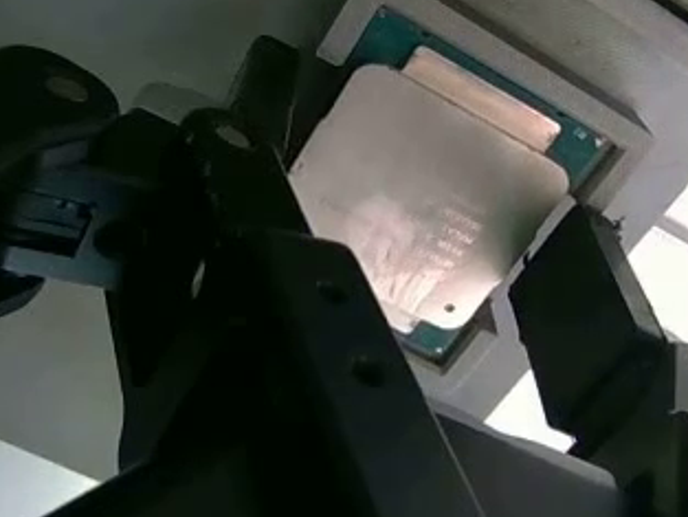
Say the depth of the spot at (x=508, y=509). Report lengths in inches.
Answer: About 3.3 inches.
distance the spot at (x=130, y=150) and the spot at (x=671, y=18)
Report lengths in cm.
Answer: I'd say 7.9 centimetres.
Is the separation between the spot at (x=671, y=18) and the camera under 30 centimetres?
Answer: yes
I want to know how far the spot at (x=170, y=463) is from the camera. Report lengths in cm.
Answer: Around 7.5 centimetres.
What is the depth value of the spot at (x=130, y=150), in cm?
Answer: About 11.0 centimetres from the camera.
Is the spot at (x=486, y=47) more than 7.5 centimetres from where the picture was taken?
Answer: yes
